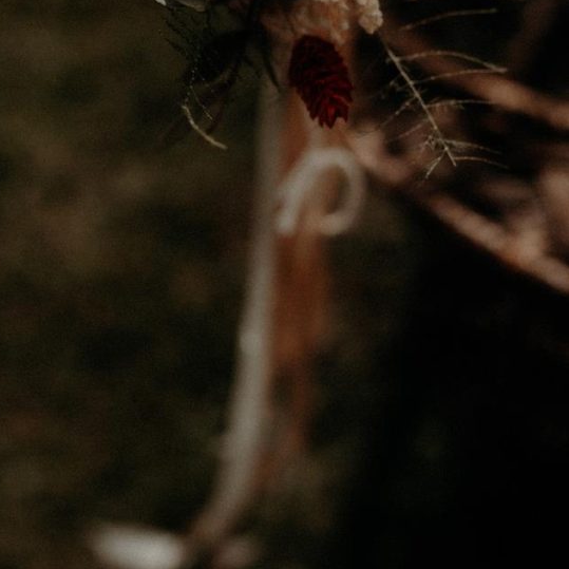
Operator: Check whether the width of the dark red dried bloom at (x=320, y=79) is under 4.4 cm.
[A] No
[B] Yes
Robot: [B]
